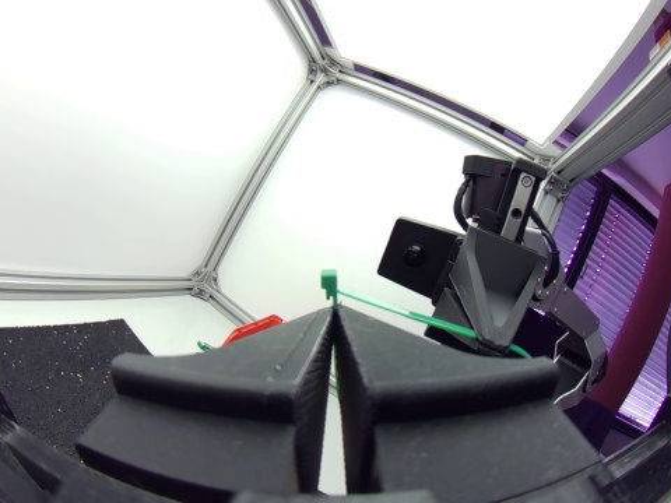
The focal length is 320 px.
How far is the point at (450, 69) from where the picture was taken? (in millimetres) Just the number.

567

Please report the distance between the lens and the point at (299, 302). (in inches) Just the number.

33

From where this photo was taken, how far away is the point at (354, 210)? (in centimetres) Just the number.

82

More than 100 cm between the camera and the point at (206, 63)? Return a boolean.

False

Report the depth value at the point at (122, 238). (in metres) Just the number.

0.58

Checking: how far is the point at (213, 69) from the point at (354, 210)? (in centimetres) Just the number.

49

